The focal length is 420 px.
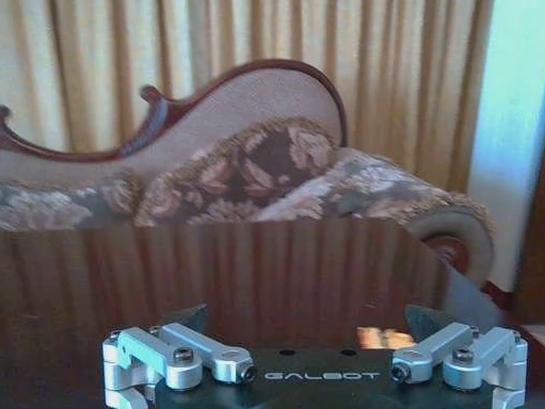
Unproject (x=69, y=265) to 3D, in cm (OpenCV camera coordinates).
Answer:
(-23.0, 7.0, 48.0)

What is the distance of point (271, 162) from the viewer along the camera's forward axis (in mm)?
1515

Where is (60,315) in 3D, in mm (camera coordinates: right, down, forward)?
(-195, 103, 386)

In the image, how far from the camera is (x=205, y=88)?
1.72m

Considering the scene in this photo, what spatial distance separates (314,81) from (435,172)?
3.950ft

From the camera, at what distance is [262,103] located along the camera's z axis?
1682 mm

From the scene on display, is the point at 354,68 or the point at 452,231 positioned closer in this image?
the point at 452,231

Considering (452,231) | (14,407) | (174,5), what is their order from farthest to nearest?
(174,5), (452,231), (14,407)

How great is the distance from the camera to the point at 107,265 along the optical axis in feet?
1.57

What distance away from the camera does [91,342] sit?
0.35m

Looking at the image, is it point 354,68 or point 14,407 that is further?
point 354,68

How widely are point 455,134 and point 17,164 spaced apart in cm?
227.1

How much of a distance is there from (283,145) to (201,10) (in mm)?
1027

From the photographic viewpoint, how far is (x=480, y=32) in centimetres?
232.8

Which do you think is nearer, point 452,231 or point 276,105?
point 452,231

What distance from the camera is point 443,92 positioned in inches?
95.53

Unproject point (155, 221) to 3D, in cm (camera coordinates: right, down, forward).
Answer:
(-41.2, 5.9, 148.5)

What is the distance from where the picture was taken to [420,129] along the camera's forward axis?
240.5 cm

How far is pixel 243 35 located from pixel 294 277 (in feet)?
6.44

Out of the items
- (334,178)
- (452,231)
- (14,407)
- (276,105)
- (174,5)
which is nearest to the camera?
(14,407)

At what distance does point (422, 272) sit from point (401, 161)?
6.659 ft

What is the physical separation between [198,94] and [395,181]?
0.91 metres

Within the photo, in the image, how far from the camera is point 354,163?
1.51 metres
